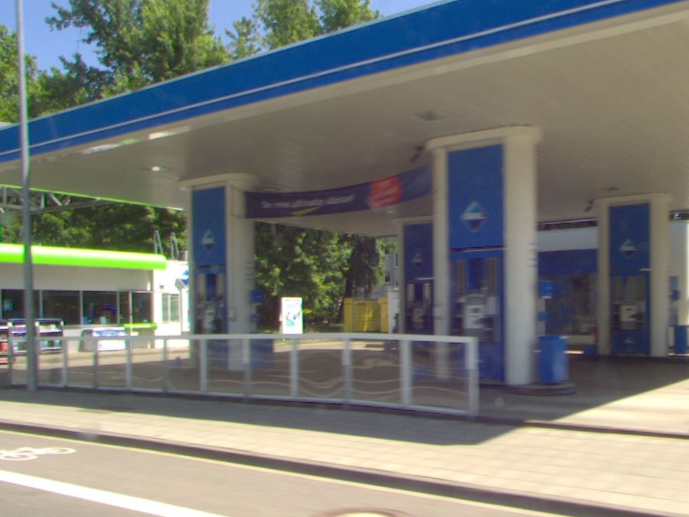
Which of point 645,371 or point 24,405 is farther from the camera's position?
point 645,371

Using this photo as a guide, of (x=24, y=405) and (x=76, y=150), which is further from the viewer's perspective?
(x=76, y=150)

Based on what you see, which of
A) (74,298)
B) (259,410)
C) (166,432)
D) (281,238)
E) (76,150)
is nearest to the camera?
(166,432)

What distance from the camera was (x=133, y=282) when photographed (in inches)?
1284

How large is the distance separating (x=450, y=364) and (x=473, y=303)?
4.22 feet

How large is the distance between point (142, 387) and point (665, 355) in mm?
13975

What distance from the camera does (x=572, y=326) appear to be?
2711cm

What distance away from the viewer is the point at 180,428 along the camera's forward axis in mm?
10070

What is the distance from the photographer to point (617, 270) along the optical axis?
68.6 feet

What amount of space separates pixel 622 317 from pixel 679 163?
233 inches

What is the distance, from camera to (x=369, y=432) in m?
8.97

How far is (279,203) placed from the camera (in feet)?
56.8

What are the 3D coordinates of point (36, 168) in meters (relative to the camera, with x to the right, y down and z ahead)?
(-6.92, -1.91, 17.86)

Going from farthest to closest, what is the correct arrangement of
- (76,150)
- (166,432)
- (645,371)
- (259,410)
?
(645,371) > (76,150) > (259,410) > (166,432)

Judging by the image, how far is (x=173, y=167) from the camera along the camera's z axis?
683 inches

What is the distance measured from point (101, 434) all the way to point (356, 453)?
3947mm

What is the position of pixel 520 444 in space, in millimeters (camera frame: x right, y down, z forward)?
(1993, 2022, 7834)

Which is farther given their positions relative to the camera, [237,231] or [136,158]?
[237,231]

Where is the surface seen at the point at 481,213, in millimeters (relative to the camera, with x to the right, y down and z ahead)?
(2606, -827, 13514)

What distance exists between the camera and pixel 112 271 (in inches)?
1257

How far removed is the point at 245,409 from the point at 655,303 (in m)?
13.4

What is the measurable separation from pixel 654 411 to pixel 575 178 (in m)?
8.66

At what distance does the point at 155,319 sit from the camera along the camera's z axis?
33159 mm
